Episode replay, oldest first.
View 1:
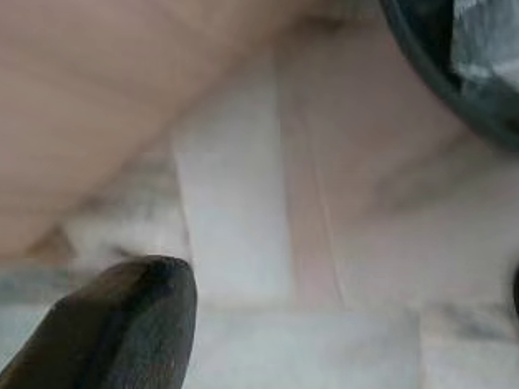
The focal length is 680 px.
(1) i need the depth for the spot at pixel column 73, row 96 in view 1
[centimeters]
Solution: 44.6 cm
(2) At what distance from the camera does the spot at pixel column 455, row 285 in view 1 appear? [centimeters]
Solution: 65.3 cm
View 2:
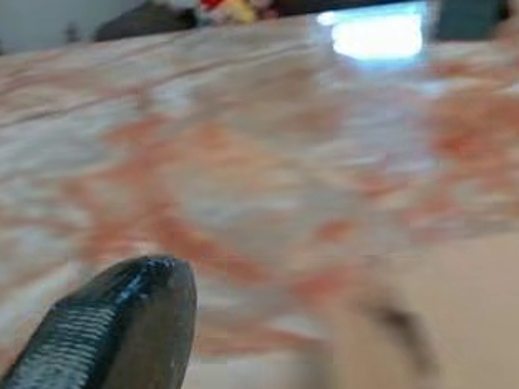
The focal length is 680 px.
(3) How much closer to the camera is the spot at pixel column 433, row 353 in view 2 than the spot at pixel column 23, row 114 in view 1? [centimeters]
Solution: 20.0 cm
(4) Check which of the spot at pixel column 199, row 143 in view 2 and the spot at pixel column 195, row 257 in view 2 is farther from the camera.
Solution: the spot at pixel column 199, row 143 in view 2
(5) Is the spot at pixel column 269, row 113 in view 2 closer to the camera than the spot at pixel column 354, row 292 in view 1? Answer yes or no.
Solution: yes
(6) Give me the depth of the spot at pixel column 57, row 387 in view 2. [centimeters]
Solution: 6.4 cm
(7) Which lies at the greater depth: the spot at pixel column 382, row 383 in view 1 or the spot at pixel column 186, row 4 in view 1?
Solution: the spot at pixel column 382, row 383 in view 1
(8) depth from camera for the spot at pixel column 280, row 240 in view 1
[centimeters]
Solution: 72.3 cm
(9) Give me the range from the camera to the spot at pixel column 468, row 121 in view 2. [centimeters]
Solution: 47.3 cm
